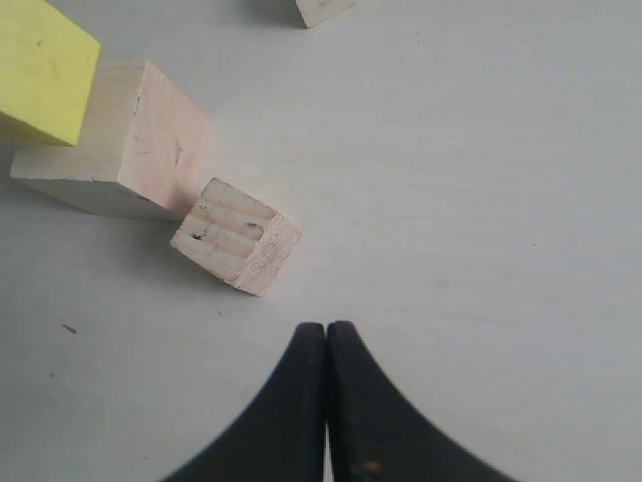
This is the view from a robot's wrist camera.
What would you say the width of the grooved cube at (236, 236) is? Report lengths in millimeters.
67 millimeters
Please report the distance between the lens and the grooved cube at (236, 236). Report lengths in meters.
0.285 meters
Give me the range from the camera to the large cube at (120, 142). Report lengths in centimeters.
28.6 centimeters
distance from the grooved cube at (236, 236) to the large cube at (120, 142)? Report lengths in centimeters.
8.6 centimeters
